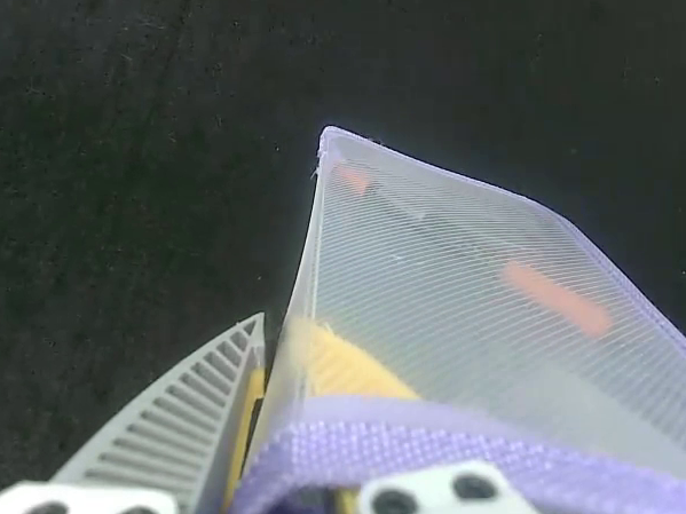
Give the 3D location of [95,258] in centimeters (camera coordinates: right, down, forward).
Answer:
(-11.4, 0.1, 23.9)

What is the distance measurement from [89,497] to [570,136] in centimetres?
28.0

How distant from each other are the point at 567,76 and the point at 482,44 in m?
0.050

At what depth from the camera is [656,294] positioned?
11.47 inches

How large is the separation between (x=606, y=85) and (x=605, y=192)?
0.192ft

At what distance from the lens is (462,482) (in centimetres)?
7.6

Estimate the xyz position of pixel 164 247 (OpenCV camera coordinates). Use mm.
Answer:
(-84, -4, 244)

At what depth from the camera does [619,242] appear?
28.7 centimetres

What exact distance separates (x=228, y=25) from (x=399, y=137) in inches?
3.93

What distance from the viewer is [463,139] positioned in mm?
271

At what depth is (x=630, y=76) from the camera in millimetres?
288

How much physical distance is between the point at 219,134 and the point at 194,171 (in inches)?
0.85

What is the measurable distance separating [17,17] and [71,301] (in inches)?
5.24

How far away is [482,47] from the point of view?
0.895 ft

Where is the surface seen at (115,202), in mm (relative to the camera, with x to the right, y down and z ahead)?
(-106, -26, 240)

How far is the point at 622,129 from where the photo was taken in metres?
0.287

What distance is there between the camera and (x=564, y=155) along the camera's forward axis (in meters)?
0.281

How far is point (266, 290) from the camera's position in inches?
9.95
